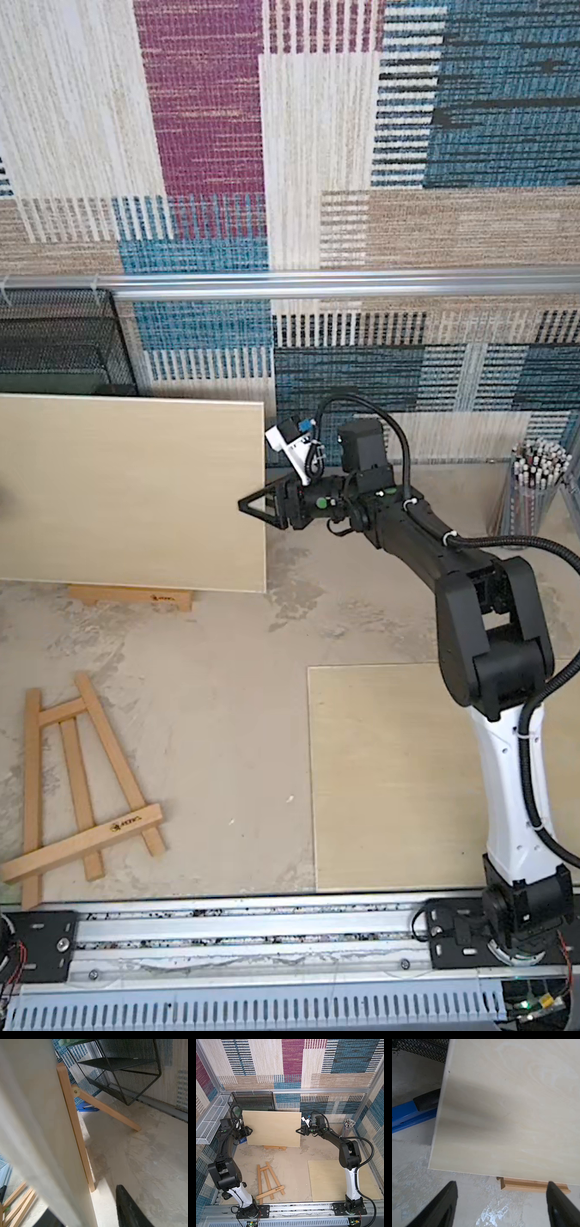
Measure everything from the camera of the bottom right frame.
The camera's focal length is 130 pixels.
> what's the side-to-side gap from the fingers to the blue stapler at pixel (396,1119)
Left by 18.0 cm
> Tool tip moves 5 cm along its heading. Still short of the blue stapler at pixel (396,1119) afterwards?
Yes
